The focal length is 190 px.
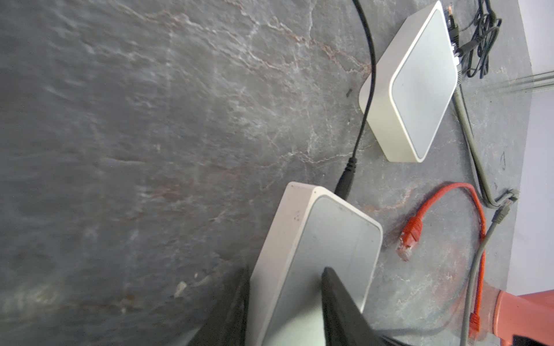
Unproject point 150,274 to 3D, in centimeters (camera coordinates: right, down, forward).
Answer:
(-5.2, 3.9, 7.7)

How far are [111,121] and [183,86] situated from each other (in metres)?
0.028

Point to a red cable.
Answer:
[411,233]

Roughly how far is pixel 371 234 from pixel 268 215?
0.059m

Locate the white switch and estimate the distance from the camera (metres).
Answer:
(330, 227), 0.091 metres

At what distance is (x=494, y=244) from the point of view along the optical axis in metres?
0.393

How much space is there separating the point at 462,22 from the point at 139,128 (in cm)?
35.2

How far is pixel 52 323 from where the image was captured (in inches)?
2.50

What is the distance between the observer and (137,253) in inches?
2.94

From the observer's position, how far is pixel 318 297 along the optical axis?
89mm

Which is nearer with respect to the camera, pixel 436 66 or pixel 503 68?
pixel 436 66

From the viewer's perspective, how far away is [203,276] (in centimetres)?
8.8

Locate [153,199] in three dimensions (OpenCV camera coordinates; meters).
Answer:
(-0.050, 0.011, 0.077)

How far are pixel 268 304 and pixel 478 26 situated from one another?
1.134 ft

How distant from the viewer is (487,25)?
0.225 metres

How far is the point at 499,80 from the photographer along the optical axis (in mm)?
343

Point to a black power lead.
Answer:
(347, 177)

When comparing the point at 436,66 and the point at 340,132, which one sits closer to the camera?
the point at 340,132

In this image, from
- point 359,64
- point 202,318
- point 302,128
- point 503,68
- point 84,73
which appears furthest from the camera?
point 503,68

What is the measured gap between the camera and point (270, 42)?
0.327 feet
